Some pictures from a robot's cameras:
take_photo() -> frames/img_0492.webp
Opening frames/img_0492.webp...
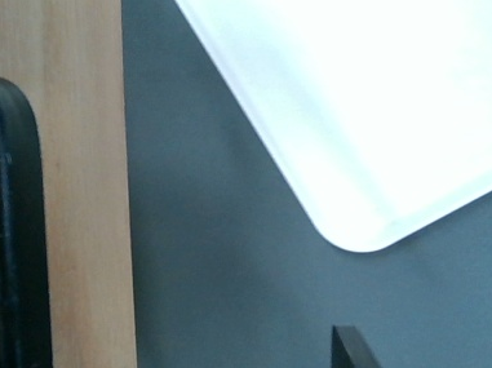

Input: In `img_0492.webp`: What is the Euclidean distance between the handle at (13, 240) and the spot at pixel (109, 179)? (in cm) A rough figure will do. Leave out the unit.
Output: 10
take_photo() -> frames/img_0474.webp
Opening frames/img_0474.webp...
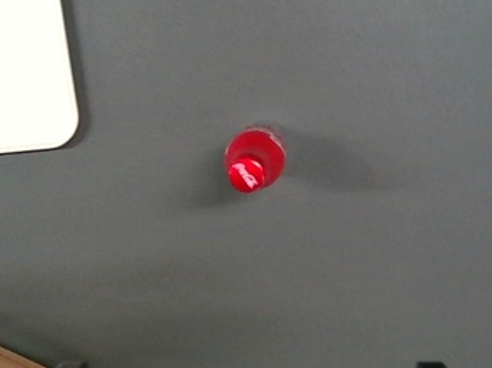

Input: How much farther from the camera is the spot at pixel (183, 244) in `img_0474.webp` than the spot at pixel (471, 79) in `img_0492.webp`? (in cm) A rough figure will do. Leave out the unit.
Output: 30
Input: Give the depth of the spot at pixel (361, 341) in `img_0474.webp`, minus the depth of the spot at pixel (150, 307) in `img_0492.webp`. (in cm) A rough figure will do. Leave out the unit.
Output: 20
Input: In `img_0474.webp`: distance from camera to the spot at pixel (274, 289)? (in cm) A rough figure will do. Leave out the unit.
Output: 62
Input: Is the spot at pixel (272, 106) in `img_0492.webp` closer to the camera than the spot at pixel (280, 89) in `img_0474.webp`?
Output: yes
